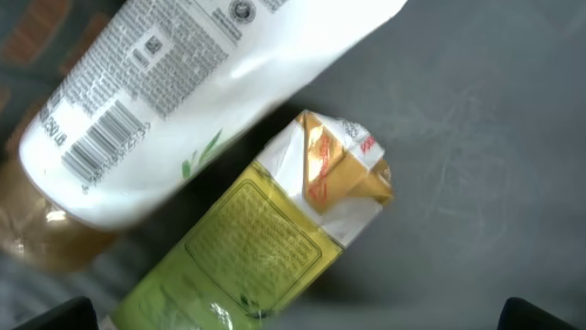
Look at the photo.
1. i need the depth for pixel (x=120, y=242)
(in m) Roughly is fine. Digits only.
0.17
2. Would you say pixel (x=451, y=263) or pixel (x=283, y=65) is farther from the camera?
pixel (x=451, y=263)
3. Of pixel (x=189, y=79) and pixel (x=359, y=81), which sits deeper in the scene?
pixel (x=359, y=81)
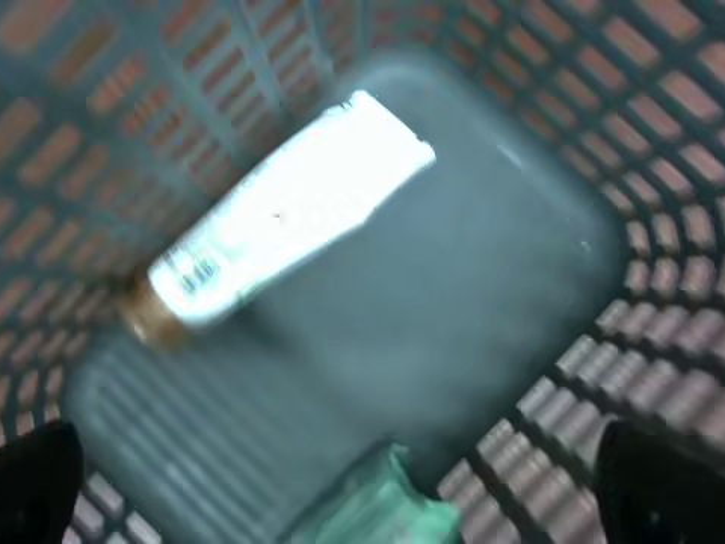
4. i need the depth for pixel (x=305, y=508)
(in m) Roughly is fine. Digits only.
0.32
5. Would you say pixel (x=336, y=29) or pixel (x=136, y=392) is farther from the camera?
pixel (x=136, y=392)
6. Of pixel (x=497, y=506) and pixel (x=156, y=98), which sits deeper in the scene?
pixel (x=497, y=506)
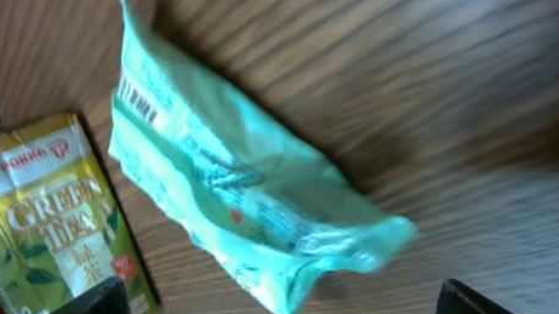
7. i need the depth for pixel (x=172, y=148)
(in m) Roughly is fine. Digits only.
0.14
8. Would you say pixel (x=189, y=178) or pixel (x=507, y=101) is farther from the camera?
pixel (x=189, y=178)
9. Of pixel (x=40, y=135) and pixel (x=308, y=194), which sits deeper in the scene?
pixel (x=40, y=135)
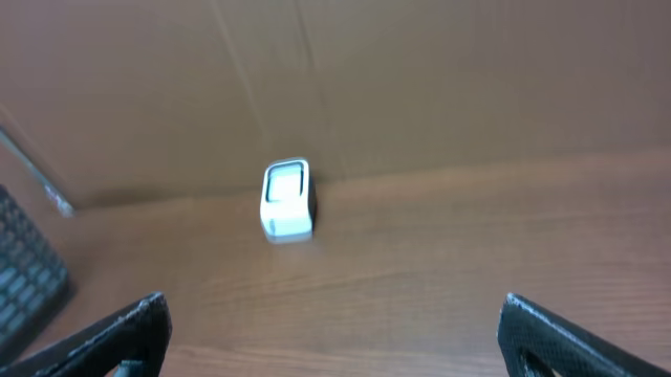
10. i need the depth for pixel (x=330, y=344)
(in m) Roughly is fine. Digits only.
0.43
11. Would you say pixel (x=483, y=208) or pixel (x=19, y=194) is farther from the camera?
pixel (x=19, y=194)
12. Of pixel (x=345, y=71) and pixel (x=344, y=274), which sits deeper in the scene?
pixel (x=345, y=71)
